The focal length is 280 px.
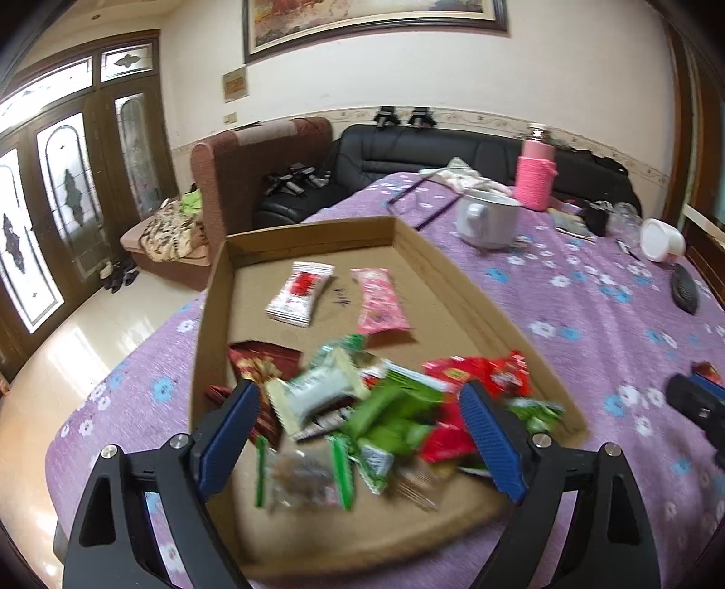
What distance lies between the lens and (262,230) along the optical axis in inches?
11.25

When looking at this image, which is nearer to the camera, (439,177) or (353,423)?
(353,423)

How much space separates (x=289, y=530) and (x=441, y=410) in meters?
0.104

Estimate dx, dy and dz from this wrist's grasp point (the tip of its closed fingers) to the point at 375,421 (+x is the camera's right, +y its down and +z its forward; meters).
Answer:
(0.007, 0.022, -0.002)

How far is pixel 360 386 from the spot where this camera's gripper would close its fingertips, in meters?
0.026

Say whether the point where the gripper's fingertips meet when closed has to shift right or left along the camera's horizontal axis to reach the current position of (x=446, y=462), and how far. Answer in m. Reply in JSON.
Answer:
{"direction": "right", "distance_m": 0.046}

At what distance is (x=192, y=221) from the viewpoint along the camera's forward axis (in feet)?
4.835

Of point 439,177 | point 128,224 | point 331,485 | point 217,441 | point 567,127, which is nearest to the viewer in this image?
point 217,441

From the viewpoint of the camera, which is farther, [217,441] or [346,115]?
[346,115]

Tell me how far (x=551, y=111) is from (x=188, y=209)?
2503 millimetres

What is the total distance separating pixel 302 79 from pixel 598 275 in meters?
2.088

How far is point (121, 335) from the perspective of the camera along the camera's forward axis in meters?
1.353

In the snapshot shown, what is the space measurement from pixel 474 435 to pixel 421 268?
0.211 meters

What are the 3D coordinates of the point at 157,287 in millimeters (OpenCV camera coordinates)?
(-1573, -141, 1746)

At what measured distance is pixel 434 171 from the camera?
0.573 meters

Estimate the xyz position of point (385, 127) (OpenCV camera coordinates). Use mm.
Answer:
(143, -1033, 1382)

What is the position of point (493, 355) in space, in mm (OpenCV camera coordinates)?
(101, 38, 192)

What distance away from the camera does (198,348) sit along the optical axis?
161 mm

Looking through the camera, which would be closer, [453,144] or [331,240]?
[331,240]

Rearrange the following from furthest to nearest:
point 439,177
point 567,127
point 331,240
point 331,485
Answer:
point 567,127 → point 439,177 → point 331,240 → point 331,485

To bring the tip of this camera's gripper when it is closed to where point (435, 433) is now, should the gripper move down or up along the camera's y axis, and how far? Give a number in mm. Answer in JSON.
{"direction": "down", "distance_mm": 31}

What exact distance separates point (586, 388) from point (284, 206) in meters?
1.298

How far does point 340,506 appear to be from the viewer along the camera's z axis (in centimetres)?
11.8

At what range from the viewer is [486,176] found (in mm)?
1212

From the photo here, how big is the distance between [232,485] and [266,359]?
3.27 inches

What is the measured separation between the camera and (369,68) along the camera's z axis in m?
1.290

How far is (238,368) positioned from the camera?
0.521ft
